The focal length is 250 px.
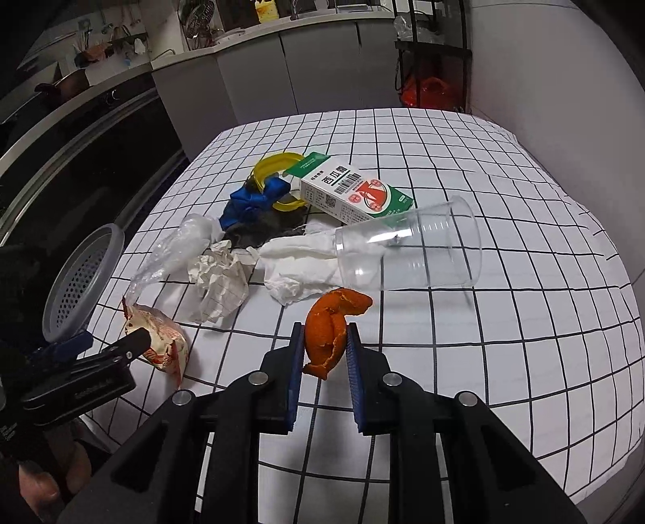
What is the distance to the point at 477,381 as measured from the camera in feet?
0.441

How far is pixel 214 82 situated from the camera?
86.2cm

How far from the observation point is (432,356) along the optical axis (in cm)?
15.4

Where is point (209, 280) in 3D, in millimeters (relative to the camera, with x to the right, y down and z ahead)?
(-92, 5, 184)

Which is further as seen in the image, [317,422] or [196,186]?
[196,186]

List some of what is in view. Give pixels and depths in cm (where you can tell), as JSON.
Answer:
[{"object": "orange peel", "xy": [331, 321], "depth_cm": 11.2}, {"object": "blue ribbon", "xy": [254, 202], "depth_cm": 21.2}, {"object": "clear cup", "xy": [415, 250]}, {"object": "checked tablecloth", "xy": [504, 323], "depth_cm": 15.4}, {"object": "yellow lid", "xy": [274, 169], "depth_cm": 25.3}]

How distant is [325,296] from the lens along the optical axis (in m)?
0.121

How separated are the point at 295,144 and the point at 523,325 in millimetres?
424

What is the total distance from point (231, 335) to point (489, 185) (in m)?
0.343

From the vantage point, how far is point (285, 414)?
0.207 feet

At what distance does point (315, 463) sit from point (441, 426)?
0.332ft

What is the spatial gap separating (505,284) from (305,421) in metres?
0.193

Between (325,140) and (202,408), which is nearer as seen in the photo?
(202,408)

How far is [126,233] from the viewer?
57.1cm

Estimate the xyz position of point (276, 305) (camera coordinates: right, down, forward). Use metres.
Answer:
(-0.039, 0.025, 0.200)

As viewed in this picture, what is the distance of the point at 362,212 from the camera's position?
20.5 centimetres

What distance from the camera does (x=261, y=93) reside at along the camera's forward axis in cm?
100.1

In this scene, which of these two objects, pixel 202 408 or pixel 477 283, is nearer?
pixel 202 408
